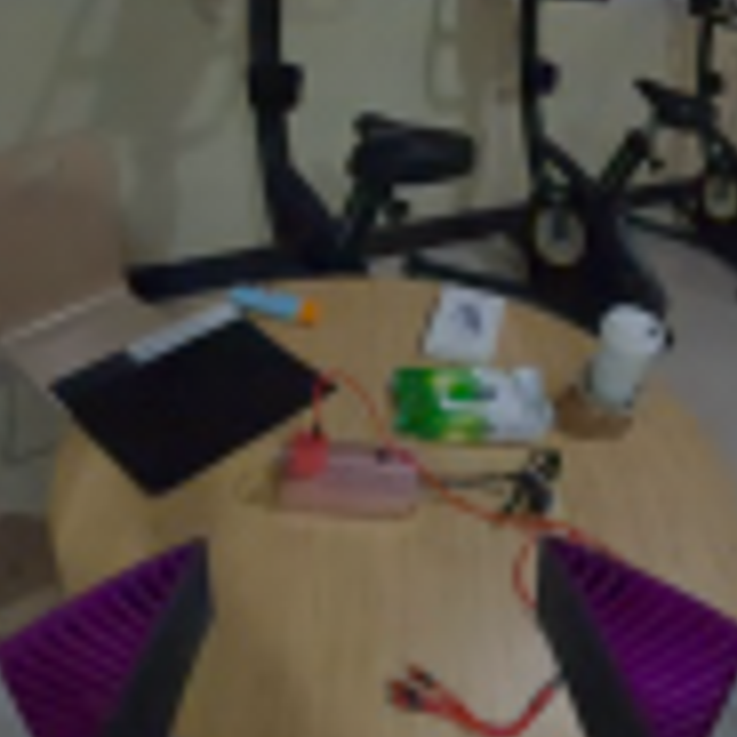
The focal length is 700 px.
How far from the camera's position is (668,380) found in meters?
2.479

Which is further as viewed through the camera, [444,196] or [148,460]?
[444,196]

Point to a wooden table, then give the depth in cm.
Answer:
(284, 596), 70.0 cm

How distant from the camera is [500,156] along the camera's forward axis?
3.038 meters

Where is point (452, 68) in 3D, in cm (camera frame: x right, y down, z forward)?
(33.8, -119.4, 261.0)

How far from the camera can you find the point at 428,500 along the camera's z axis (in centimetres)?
83.2

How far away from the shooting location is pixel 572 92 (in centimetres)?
303.4

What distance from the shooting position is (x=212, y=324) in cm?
103.1

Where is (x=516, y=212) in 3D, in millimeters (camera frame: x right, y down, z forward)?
(716, -744, 3270)

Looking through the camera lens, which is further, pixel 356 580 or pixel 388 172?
pixel 388 172

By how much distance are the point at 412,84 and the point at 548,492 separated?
2152 millimetres

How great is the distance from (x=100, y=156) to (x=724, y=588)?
1529mm

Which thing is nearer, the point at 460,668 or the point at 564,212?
the point at 460,668

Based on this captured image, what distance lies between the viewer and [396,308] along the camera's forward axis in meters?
1.158

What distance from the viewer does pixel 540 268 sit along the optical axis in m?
2.689

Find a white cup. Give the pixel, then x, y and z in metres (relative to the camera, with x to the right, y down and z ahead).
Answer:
(628, 356), at (0.354, -0.011, 0.913)

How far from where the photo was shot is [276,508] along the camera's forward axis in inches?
31.25

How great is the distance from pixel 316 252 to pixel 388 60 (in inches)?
41.67

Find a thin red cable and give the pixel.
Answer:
(452, 700)

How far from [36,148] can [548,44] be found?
2.289m
